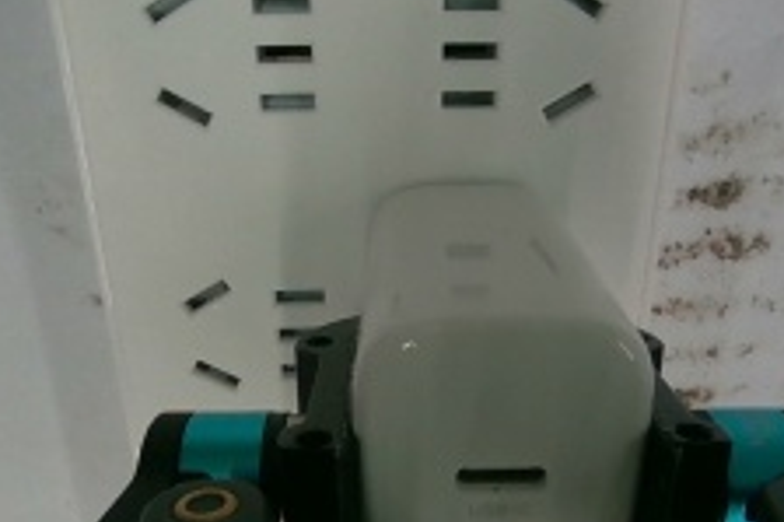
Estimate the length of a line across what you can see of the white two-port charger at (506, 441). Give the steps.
Real size ≈ 2.8 cm
Endpoints: (362, 441), (642, 441)
Size in the image = 642 − 362 = 280 px
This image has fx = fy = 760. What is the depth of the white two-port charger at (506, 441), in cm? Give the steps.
Distance from the camera = focal length × real size ÷ size in the image = 760 × 2.8 ÷ 280 = 7.6 cm
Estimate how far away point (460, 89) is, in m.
0.106
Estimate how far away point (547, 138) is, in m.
0.109
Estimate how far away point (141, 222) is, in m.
0.112
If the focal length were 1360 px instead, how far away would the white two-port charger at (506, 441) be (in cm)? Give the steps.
Distance from the camera = focal length × real size ÷ size in the image = 1360 × 2.8 ÷ 280 = 13.6 cm
